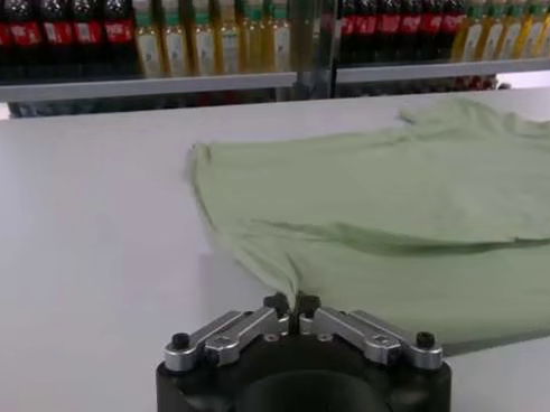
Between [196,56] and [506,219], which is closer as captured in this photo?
[506,219]

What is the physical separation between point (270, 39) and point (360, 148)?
693mm

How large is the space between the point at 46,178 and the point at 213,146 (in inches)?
7.54

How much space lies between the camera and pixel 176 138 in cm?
50.5

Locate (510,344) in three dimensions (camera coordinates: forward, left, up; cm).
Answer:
(25.5, -16.3, -9.6)

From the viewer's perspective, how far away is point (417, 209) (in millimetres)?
361

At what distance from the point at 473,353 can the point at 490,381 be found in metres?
0.03

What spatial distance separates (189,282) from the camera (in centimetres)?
28.2

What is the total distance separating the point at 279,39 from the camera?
3.377 ft

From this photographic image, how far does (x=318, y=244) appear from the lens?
12.15 inches

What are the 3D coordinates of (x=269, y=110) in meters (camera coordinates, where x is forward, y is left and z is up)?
(0.602, 0.009, 0.155)

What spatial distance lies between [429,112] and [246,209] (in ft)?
1.22

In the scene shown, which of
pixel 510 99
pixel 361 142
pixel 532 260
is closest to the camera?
pixel 532 260

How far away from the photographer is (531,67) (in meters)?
1.25

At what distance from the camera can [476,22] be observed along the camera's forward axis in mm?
1145

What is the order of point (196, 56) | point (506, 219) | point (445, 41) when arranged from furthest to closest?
point (445, 41) > point (196, 56) > point (506, 219)

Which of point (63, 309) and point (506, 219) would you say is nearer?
point (63, 309)

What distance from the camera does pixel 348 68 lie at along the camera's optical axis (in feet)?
3.63

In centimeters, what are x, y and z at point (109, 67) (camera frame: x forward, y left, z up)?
(96.8, 43.8, 36.5)

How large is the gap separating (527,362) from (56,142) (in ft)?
1.80

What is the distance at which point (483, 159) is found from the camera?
451 mm

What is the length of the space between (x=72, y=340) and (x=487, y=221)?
1.165ft
